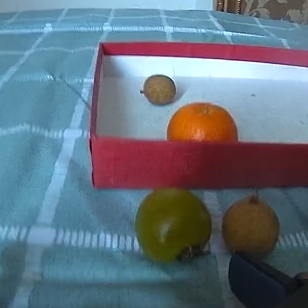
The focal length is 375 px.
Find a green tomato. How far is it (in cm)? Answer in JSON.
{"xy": [172, 225], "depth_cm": 15.3}
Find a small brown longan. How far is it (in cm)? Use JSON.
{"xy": [249, 224], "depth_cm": 16.0}
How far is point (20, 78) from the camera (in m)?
0.37
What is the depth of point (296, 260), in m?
0.16
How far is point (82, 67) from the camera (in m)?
0.39
